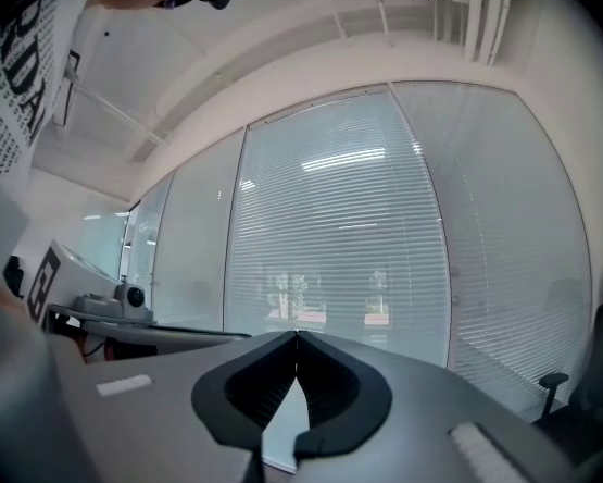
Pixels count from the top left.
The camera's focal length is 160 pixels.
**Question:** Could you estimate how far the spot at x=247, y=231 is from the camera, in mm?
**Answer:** 844

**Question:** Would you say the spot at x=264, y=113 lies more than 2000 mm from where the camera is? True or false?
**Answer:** false

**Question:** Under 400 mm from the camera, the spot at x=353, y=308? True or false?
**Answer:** false

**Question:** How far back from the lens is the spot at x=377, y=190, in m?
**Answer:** 0.67

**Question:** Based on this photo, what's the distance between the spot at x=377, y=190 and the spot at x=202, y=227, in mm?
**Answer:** 1042

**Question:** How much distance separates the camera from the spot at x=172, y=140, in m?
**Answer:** 1.67

